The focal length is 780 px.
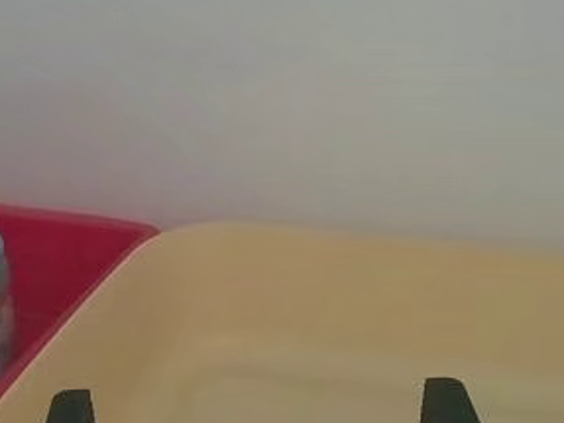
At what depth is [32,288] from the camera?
1.492 feet

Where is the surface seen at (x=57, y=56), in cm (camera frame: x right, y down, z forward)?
(-13.2, -9.1, 45.2)

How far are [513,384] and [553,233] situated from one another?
0.267 ft

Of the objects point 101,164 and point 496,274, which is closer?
point 496,274

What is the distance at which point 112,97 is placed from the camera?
1.486ft

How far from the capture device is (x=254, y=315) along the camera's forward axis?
43.4 cm

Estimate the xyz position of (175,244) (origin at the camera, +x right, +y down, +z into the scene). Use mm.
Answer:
(-58, 18, 416)

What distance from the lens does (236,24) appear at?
417 millimetres

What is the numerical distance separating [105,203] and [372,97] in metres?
0.180

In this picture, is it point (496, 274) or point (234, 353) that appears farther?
point (234, 353)

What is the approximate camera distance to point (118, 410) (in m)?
0.371

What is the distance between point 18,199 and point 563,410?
34.8cm

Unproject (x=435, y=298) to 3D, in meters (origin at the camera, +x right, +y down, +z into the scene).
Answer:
(0.079, 0.045, 0.405)

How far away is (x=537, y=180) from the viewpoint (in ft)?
1.326

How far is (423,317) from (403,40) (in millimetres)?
142

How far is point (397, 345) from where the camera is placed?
0.420 metres

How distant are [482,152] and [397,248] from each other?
6.6 cm

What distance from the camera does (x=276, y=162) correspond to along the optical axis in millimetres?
439

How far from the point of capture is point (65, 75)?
456 mm

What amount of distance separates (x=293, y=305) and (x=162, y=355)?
0.077 metres
